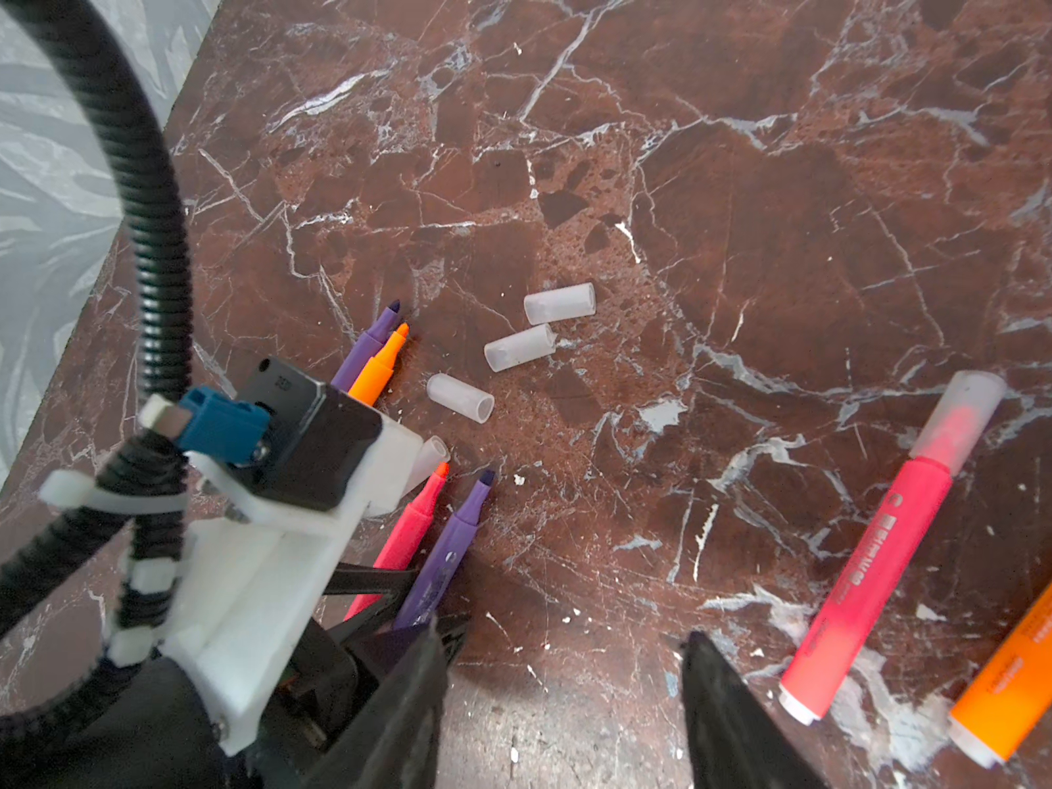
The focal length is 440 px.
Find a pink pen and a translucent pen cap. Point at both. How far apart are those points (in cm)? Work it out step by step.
Pink pen: pixel (837, 634), depth ≈ 16.2 cm
Translucent pen cap: pixel (947, 439), depth ≈ 16.4 cm
Offset across the image ≈ 7.9 cm
Depth offset = 16.4 − 16.2 = 0.2 cm
Total distance = √(offset across the image² + depth offset²) = √(7.9² + 0.2²) = 7.9 cm
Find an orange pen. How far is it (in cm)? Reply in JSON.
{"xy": [373, 379], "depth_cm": 26.4}
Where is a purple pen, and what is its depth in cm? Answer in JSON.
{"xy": [461, 530], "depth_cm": 22.1}
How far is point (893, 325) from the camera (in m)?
0.188
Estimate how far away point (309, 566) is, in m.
0.127
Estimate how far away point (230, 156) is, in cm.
39.4
